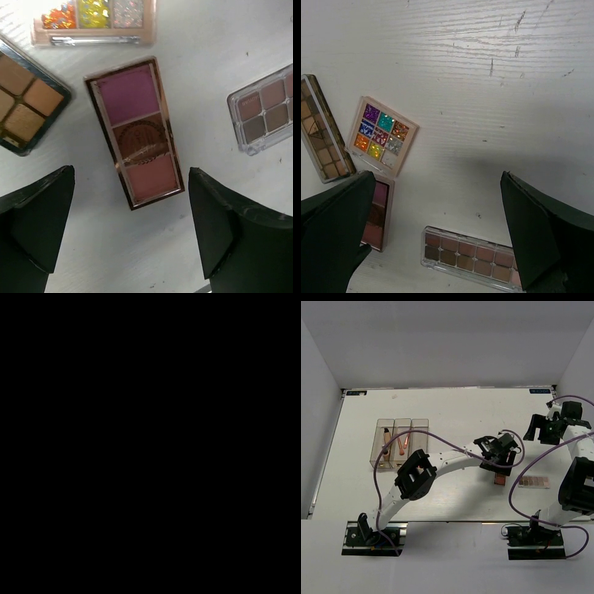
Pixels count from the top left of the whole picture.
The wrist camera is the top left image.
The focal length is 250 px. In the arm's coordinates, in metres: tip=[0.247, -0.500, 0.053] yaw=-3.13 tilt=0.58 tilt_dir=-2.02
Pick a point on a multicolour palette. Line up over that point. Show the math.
Multicolour palette: pixel (94, 16)
Going straight down, the gripper lands at: (121, 154)
Gap right in the image ≈ -0.013 m
Gap up in the image ≈ 0.086 m
Image right, in the arm's axes = (cos(yaw), sin(yaw)) = (cos(-3.13), sin(-3.13)) = (-1.000, -0.012)
Image up, in the arm's axes = (-sin(yaw), cos(yaw)) = (0.012, -1.000)
Move = gap right × image right + gap up × image up = -0.013 × (-1.000, -0.012) + 0.086 × (0.012, -1.000) = (0.014, -0.086) m
New position = tip + move = (0.247, -0.500) + (0.014, -0.086) = (0.261, -0.586) m
Distance to move = √(0.014² + (-0.086)²) = 0.087 m
Lined up already (within 0.02 m)? 0.087 ≥ 0.02, so no
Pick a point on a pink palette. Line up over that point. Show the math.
Pink palette: pixel (134, 132)
Going straight down, the gripper lands at: (121, 154)
Gap right in the image ≈ 0.010 m
Gap up in the image ≈ 0.016 m
Image right, in the arm's axes = (cos(yaw), sin(yaw)) = (cos(-3.13), sin(-3.13)) = (-1.000, -0.012)
Image up, in the arm's axes = (-sin(yaw), cos(yaw)) = (0.012, -1.000)
Move = gap right × image right + gap up × image up = 0.010 × (-1.000, -0.012) + 0.016 × (0.012, -1.000) = (-0.010, -0.016) m
New position = tip + move = (0.247, -0.500) + (-0.010, -0.016) = (0.237, -0.516) m
Distance to move = √((-0.010)² + (-0.016)²) = 0.019 m
Lined up already (within 0.02 m)? 0.019 < 0.02, so yes
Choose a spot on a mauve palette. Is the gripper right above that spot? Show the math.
Mauve palette: pixel (292, 94)
Going straight down, the gripper lands at: (121, 154)
Gap right in the image ≈ 0.132 m
Gap up in the image ≈ 0.036 m
Image right, in the arm's axes = (cos(yaw), sin(yaw)) = (cos(-3.13), sin(-3.13)) = (-1.000, -0.012)
Image up, in the arm's axes = (-sin(yaw), cos(yaw)) = (0.012, -1.000)
Move = gap right × image right + gap up × image up = 0.132 × (-1.000, -0.012) + 0.036 × (0.012, -1.000) = (-0.132, -0.038) m
New position = tip + move = (0.247, -0.500) + (-0.132, -0.038) = (0.115, -0.538) m
Distance to move = √((-0.132)² + (-0.038)²) = 0.137 m
Lined up (within 0.02 m)? 0.137 ≥ 0.02, so no
